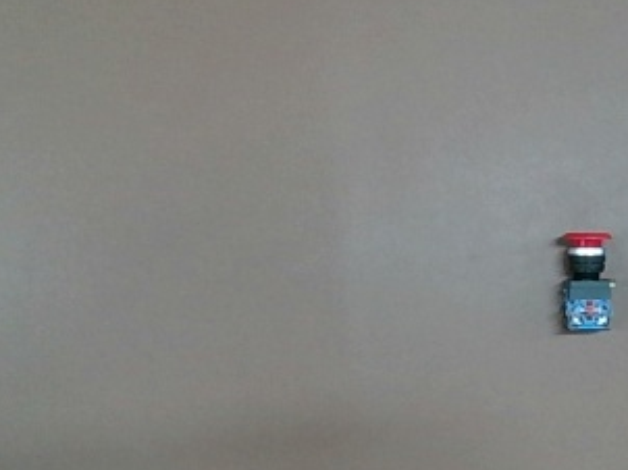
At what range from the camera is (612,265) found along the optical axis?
627 mm

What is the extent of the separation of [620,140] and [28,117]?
0.483 metres

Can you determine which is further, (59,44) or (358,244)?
(59,44)

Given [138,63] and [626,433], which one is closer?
[626,433]

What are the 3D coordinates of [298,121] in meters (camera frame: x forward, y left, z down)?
(0.668, 0.011, -0.091)

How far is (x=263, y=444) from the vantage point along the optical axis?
0.656 meters

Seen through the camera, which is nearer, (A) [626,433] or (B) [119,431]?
(A) [626,433]

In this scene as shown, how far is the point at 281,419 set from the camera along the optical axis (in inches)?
25.79

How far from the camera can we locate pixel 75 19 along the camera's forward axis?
27.48 inches

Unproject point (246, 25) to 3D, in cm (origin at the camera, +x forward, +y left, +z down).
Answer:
(67.9, 5.2, -16.8)

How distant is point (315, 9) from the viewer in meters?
0.672

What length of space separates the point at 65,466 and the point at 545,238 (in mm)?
434

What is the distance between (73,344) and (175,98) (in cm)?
21.7

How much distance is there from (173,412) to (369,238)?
21.4 cm

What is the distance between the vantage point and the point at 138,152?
684 millimetres

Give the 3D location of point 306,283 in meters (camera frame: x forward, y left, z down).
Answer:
(0.659, 0.004, 0.040)

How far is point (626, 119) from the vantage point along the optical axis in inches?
24.89

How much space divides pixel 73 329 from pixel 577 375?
0.411 meters

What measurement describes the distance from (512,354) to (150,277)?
0.301 meters

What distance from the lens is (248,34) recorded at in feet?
2.225

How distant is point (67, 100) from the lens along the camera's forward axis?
69.5cm
